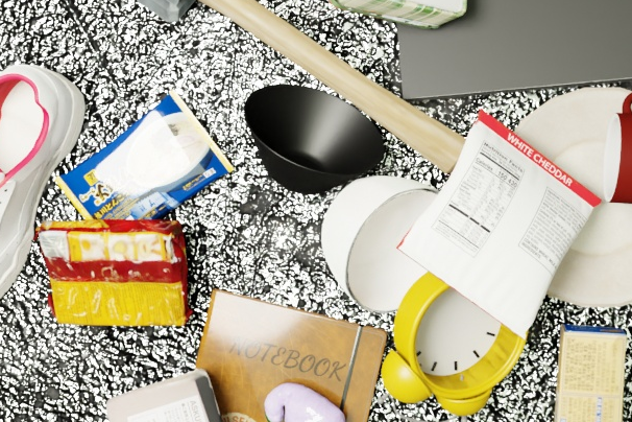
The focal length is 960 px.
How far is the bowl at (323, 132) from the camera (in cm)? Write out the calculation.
Edges: (251, 136), (382, 136)
True size ≈ 11.2 cm
Apparent size = 382 − 251 = 131 px
Depth = focal length × true size / apparent size = 960 × 11.2 / 131 = 82.1 cm
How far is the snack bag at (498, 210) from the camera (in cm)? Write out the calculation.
Edges: (543, 156), (460, 294)
True size ≈ 13.1 cm
Apparent size = √((543 − 460)² + (294 − 156)²) = 161 px
Depth = focal length × true size / apparent size = 960 × 13.1 / 161 = 78.1 cm
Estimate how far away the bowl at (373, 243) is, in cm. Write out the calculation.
Edges: (379, 176), (379, 313)
True size ≈ 11.5 cm
Apparent size = 313 − 176 = 137 px
Depth = focal length × true size / apparent size = 960 × 11.5 / 137 = 80.6 cm
